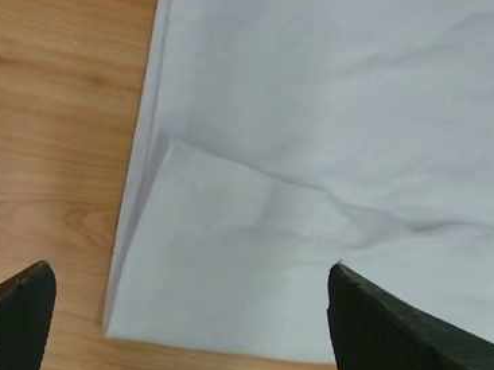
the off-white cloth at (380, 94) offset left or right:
right: 4.8 in
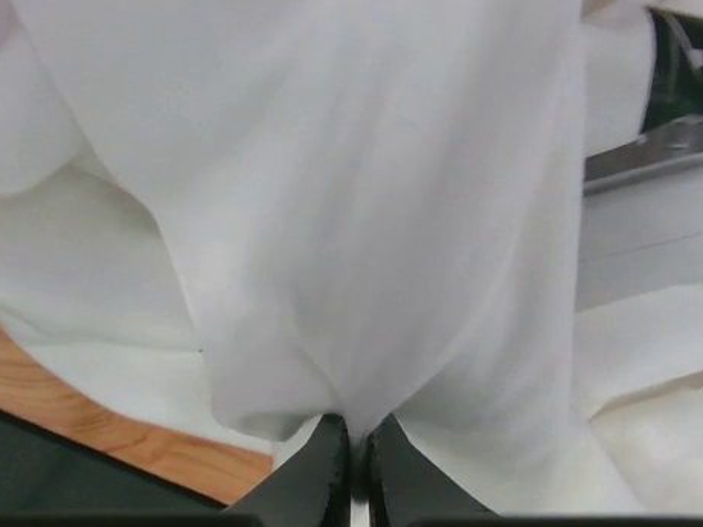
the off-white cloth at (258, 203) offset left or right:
left: 0.8 in
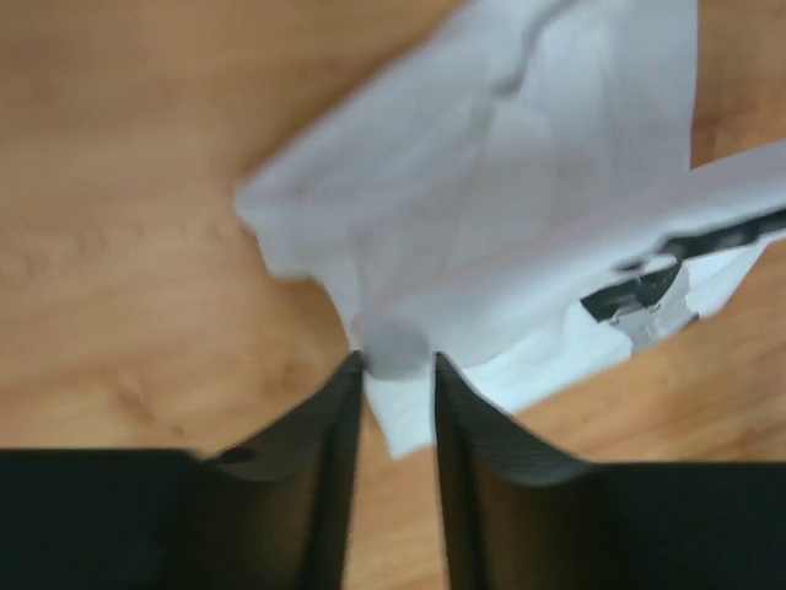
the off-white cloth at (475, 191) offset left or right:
right: 1.8 in
